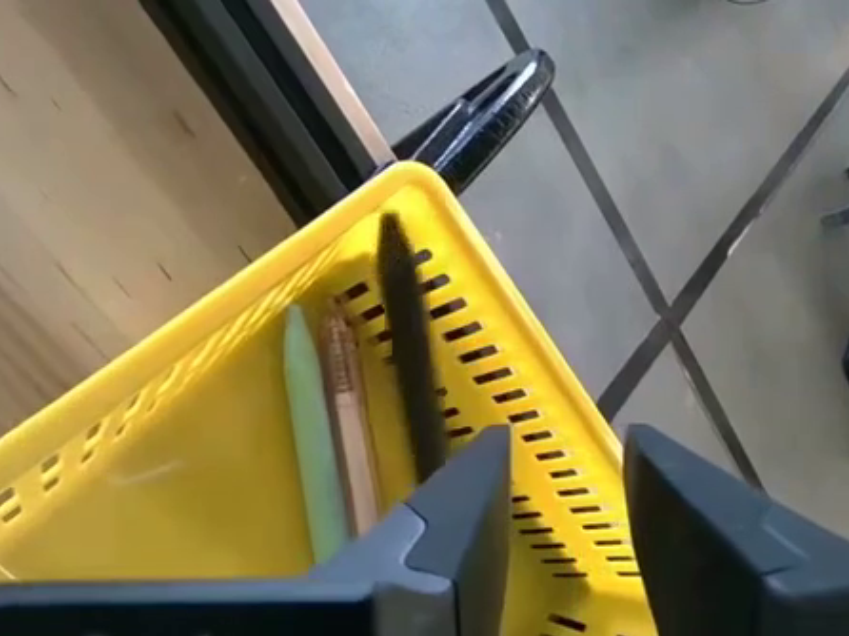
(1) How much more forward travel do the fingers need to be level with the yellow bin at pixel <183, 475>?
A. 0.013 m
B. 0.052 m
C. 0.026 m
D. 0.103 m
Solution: C. 0.026 m
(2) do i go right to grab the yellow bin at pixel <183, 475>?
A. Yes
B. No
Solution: B. No
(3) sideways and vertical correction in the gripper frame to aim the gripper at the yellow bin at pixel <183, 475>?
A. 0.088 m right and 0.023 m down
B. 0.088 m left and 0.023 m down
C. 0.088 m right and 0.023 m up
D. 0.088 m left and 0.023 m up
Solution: B. 0.088 m left and 0.023 m down
